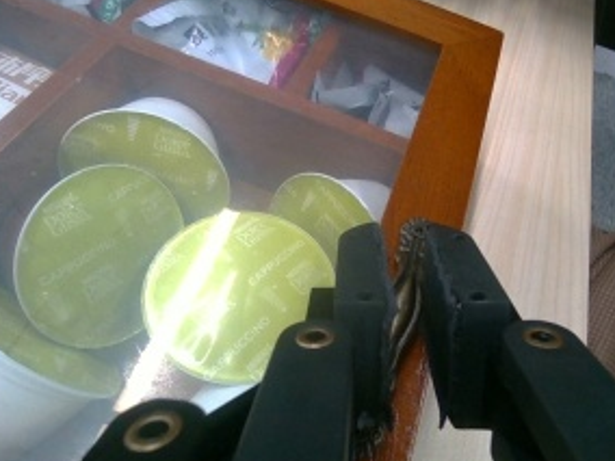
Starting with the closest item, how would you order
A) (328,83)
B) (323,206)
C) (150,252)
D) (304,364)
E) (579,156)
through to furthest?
(304,364) → (150,252) → (323,206) → (328,83) → (579,156)

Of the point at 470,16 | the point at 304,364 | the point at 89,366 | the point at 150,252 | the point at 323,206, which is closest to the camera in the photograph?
the point at 304,364

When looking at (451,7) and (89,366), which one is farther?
(451,7)

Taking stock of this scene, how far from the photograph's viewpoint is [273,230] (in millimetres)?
134

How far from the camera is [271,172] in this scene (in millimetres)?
156

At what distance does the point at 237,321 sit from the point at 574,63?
0.30 m

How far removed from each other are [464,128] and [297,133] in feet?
0.19

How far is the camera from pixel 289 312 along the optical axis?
4.51 inches

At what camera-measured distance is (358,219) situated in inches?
5.51

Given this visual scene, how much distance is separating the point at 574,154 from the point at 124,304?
0.24 m

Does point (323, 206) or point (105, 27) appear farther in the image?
point (105, 27)

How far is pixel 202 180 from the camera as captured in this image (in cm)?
14.2

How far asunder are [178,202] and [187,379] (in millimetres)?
54

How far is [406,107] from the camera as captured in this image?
17.1cm

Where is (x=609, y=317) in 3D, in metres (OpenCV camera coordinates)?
(0.165, 0.048, 0.240)

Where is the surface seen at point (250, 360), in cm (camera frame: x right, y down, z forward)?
(-1.2, 2.8, 10.4)

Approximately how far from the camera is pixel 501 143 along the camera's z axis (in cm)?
24.6

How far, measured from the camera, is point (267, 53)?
7.12 inches

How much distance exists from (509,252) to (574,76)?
6.32 inches

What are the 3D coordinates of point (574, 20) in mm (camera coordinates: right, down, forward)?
(198, -156, 328)

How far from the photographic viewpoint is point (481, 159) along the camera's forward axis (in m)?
0.24

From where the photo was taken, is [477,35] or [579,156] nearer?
[477,35]

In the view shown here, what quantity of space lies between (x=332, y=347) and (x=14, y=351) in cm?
8.7
